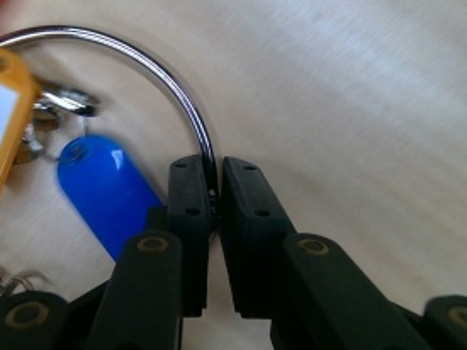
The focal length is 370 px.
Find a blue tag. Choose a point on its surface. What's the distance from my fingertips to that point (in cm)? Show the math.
Where the fingertips would meet: pixel (210, 196), depth ≈ 11.2 cm
Blue tag: pixel (102, 182), depth ≈ 10.4 cm
Ahead = object depth − fingertip depth = 10.4 − 11.2 = -0.8 cm
Right of the fingertips ≈ -3.1 cm
Down from the fingertips ≈ -0.4 cm
Total distance = √(ahead² + right² + down²) = √((-0.8)² + (-3.1)² + (-0.4)²) = 3.2 cm
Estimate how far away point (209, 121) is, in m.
0.107
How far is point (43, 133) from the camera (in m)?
0.106
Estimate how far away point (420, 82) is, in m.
0.106
